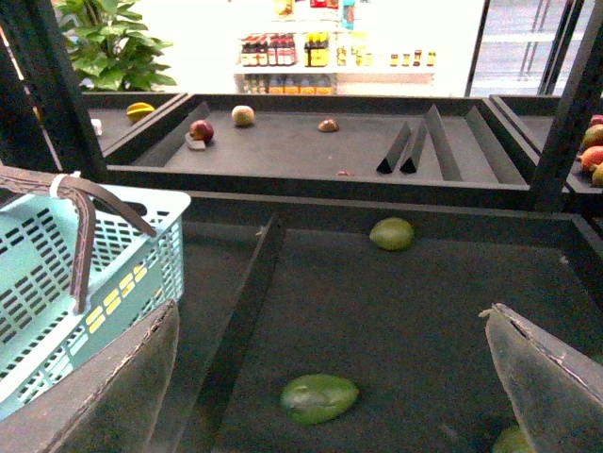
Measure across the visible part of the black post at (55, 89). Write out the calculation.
Real size ≈ 10.0 cm
Opposite edges: (32, 98), (77, 82)
Size in pixels = √((77 − 32)² + (98 − 82)²) = 48 px
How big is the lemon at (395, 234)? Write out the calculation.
Real size ≈ 8.3 cm
Opposite edges: (373, 227), (412, 240)
Size in pixels = √((412 − 373)² + (240 − 227)²) = 41 px
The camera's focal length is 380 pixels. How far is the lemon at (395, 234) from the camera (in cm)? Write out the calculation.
Distance = focal length × real size / size in pixels = 380 × 8.3 / 41 = 76.9 cm
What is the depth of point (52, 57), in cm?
78.9
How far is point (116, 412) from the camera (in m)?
0.07
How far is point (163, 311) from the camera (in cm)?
9.0
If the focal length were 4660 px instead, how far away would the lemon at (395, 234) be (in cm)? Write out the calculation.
Distance = focal length × real size / size in pixels = 4660 × 8.3 / 41 = 943.4 cm
